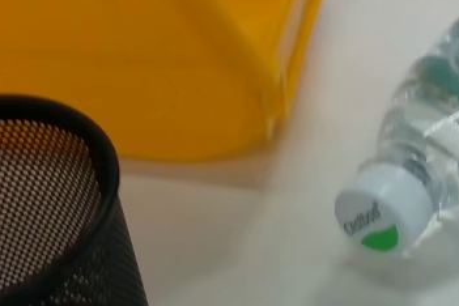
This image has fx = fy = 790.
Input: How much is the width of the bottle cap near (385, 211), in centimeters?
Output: around 3.0 cm
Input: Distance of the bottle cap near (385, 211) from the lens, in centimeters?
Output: around 27.2 cm
